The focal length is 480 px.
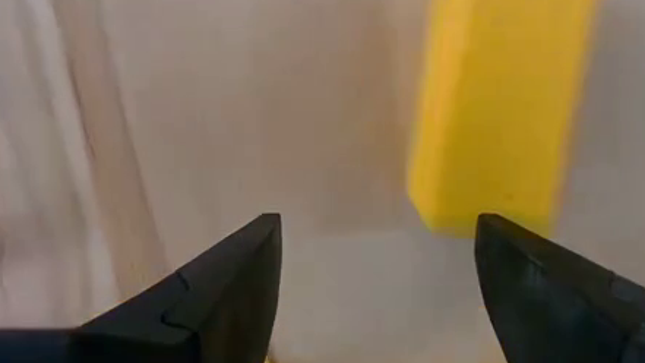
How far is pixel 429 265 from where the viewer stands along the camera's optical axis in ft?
0.485

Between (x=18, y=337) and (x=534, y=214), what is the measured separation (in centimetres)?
10.3

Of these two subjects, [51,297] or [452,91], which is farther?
[51,297]

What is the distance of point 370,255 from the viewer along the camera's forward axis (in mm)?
146

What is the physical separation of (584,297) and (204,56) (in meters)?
0.105

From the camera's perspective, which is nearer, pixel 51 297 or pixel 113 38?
pixel 113 38

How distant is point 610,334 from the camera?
0.062 metres

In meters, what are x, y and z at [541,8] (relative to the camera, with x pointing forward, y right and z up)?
(0.095, 0.046, 0.036)

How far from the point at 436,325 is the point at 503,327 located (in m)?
0.065

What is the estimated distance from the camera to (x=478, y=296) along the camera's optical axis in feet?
0.498

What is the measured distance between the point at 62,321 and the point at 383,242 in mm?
102

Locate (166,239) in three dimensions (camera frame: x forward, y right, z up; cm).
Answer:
(14.3, -4.6, -1.7)

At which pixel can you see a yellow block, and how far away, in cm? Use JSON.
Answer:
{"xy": [500, 92], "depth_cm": 10.1}

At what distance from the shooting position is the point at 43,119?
13.1 centimetres

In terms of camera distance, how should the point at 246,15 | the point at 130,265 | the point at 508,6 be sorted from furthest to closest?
the point at 130,265 → the point at 246,15 → the point at 508,6

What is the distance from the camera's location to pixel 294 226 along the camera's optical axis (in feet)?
0.468

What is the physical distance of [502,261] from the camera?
0.091 m

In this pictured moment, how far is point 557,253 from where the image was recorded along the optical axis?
83mm
